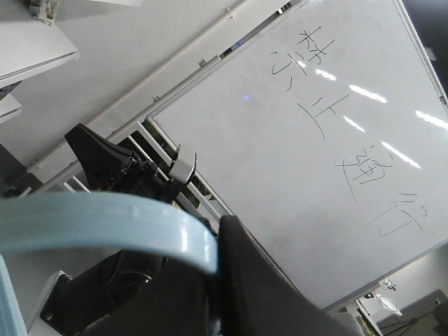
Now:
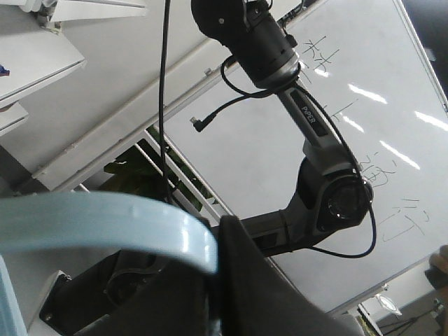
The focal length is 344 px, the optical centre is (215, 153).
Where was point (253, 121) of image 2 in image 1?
[247, 113]
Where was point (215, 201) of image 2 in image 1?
[212, 198]
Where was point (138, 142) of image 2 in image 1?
[132, 134]
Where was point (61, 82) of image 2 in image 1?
[56, 75]
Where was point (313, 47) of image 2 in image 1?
[308, 38]
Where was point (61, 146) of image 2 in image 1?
[55, 140]
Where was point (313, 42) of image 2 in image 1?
[308, 33]
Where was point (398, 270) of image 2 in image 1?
[395, 266]
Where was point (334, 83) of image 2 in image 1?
[329, 75]
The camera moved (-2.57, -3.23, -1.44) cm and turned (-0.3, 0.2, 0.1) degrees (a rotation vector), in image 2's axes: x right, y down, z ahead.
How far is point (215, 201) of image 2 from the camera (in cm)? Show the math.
In image 1: (212, 198)
Lens distortion: small
With the camera's turn undone = (212, 198) rotated by (0.3, -0.2, -0.1) degrees = (211, 196)
Disparity in y = 196 - 201 = -5 px, too small to triangulate
Depth by eye ~ 138.7 cm
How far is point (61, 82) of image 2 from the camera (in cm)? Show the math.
In image 1: (56, 75)
Lens distortion: small
With the camera's turn undone = (56, 75) rotated by (0.3, -0.2, -0.1) degrees = (54, 73)
Disparity in y = 73 - 82 = -9 px, too small to triangulate
Depth by eye ~ 147.1 cm
